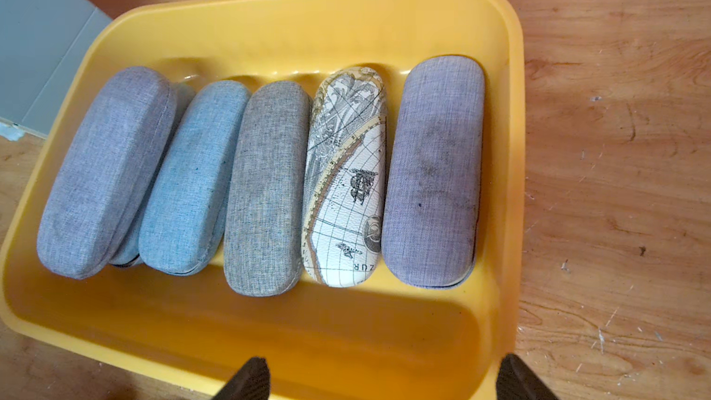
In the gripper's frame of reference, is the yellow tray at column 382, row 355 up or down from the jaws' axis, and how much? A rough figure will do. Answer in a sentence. It's 4 in down.
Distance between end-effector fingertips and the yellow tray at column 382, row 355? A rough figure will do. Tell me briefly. Around 5 in to the yellow tray.
